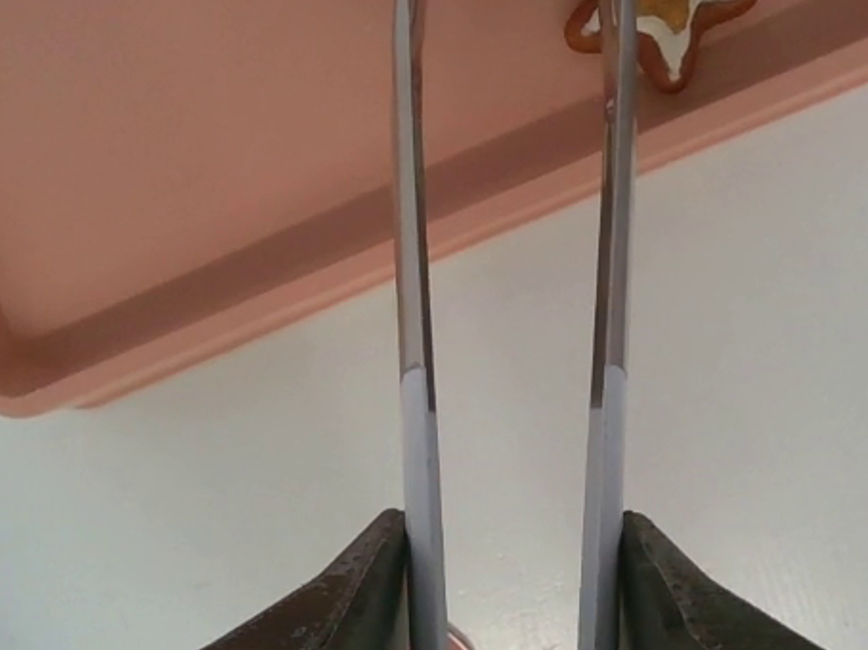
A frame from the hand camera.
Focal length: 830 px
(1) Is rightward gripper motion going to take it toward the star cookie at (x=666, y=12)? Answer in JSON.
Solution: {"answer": true}
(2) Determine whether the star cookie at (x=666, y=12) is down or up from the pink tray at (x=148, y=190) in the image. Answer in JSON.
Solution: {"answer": "up"}
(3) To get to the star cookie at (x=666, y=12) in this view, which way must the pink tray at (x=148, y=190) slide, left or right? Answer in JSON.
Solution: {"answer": "right"}
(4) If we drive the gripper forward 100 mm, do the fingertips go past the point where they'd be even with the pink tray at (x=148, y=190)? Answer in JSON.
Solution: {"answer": false}
